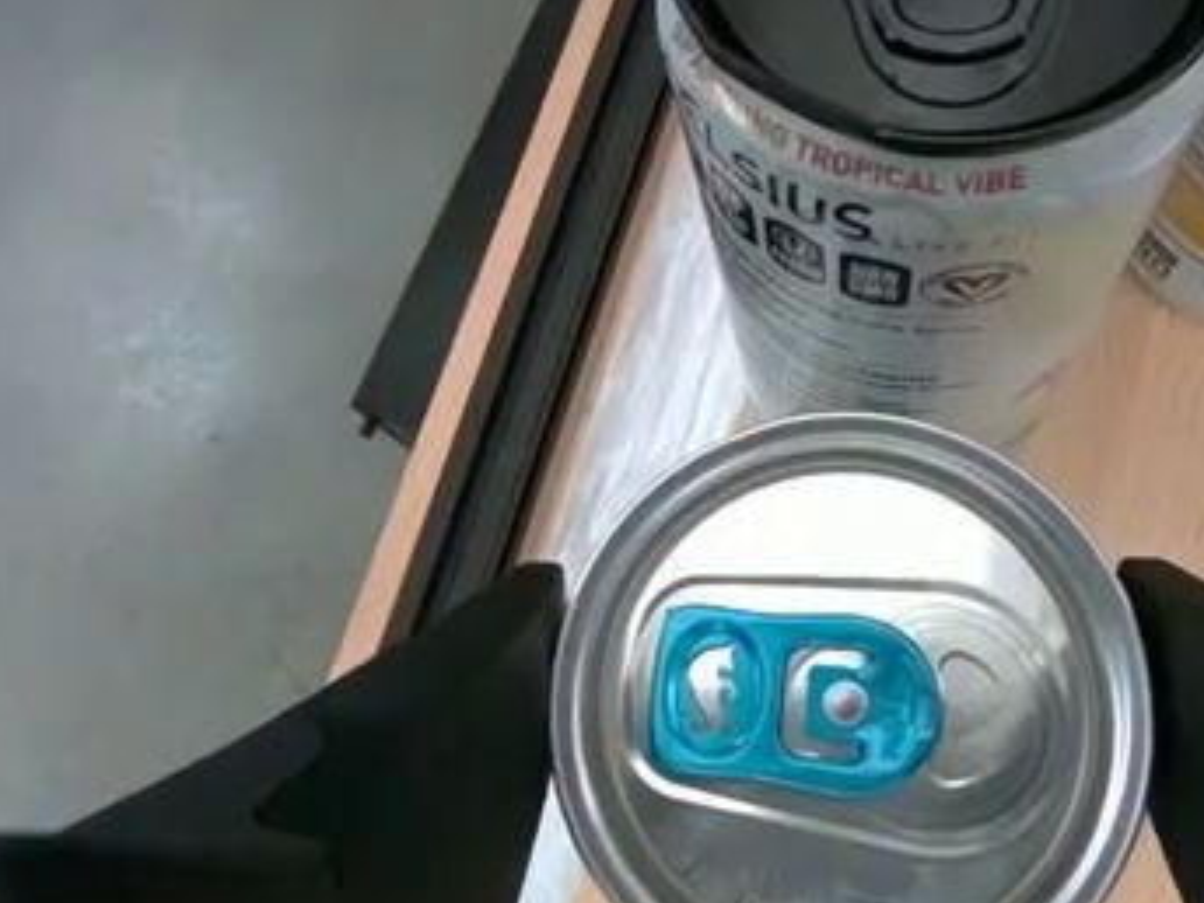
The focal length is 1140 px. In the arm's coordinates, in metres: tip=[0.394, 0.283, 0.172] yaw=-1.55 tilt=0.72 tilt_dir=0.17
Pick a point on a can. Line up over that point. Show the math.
Can: pixel (852, 680)
Where the gripper would land: (822, 607)
Gap right in the picture ≈ 0.003 m
Gap up in the picture ≈ -0.008 m
Picture right, in the arm's axes = (cos(yaw), sin(yaw)) = (cos(-1.55), sin(-1.55)) = (0.021, -1.000)
Picture up, in the arm's axes = (-sin(yaw), cos(yaw)) = (1.000, 0.021)
Move = gap right × picture right + gap up × picture up = 0.003 × (0.021, -1.000) + (-0.008) × (1.000, 0.021) = (-0.008, -0.003) m
Goal = tip + move = (0.394, 0.283) + (-0.008, -0.003) = (0.386, 0.280) m
Distance to move = √((-0.008)² + (-0.003)²) = 0.009 m
Already lined up (within 0.02 m)? 0.009 < 0.02, so yes
